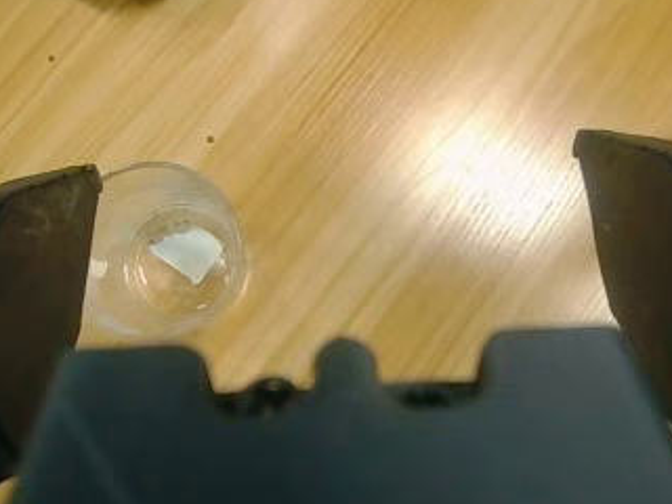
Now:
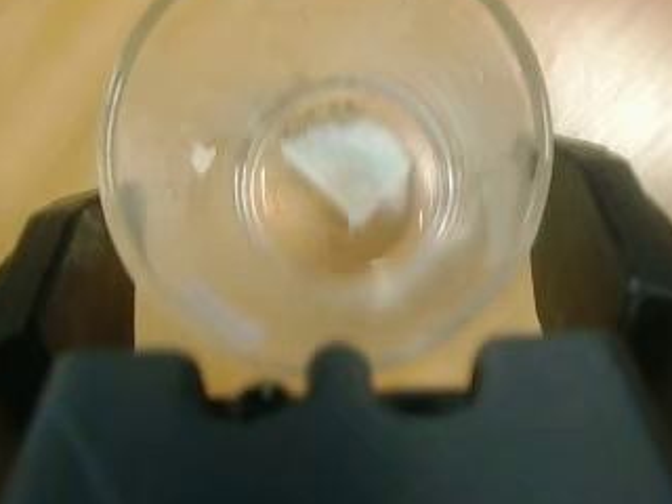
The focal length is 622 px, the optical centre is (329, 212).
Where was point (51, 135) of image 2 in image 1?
out of view
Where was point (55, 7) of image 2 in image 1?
out of view
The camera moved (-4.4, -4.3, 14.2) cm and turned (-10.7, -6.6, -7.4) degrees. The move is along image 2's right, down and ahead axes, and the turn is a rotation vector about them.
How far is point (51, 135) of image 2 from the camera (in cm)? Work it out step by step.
Match in image 1: out of view, so can't triangulate
Depth ≈ 19.9 cm
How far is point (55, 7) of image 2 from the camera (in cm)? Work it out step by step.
Match in image 1: out of view, so can't triangulate
Depth ≈ 19.8 cm
